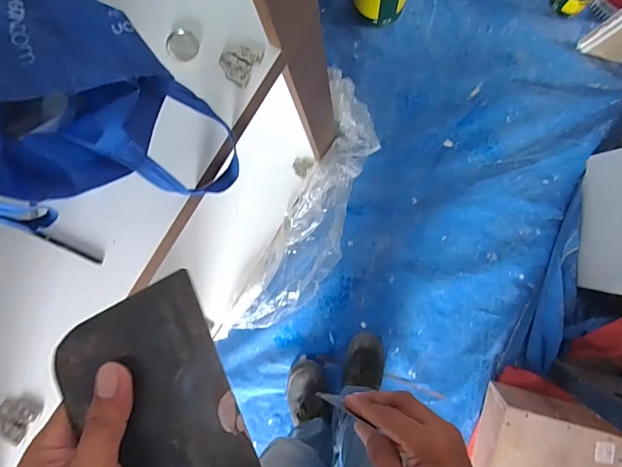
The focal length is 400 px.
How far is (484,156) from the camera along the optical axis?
3.728ft

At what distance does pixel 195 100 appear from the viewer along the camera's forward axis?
49.3cm

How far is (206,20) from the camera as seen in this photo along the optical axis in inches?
22.00

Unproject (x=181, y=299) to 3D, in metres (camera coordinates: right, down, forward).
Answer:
(-0.084, 0.043, 0.276)

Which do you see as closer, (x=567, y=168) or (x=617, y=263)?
(x=617, y=263)

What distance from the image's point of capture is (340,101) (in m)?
1.124

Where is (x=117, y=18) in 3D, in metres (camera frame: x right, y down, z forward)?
(-0.190, -0.214, 0.423)

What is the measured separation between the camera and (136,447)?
0.271 m

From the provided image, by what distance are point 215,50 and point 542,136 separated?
994 mm

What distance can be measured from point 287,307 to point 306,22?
0.768m

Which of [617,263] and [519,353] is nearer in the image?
[617,263]

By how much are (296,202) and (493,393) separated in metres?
0.756

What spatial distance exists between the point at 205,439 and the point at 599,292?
1157 mm

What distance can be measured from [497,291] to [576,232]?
10.86 inches

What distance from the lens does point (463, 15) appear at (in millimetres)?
1161

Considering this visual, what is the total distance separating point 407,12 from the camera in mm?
1182

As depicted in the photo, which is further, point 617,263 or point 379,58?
point 379,58

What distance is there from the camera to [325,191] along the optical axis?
1.132m

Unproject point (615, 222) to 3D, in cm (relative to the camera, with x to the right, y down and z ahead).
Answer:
(80.8, -3.0, 97.0)

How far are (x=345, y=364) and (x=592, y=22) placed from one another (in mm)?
1253

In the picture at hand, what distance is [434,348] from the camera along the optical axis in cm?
113.9
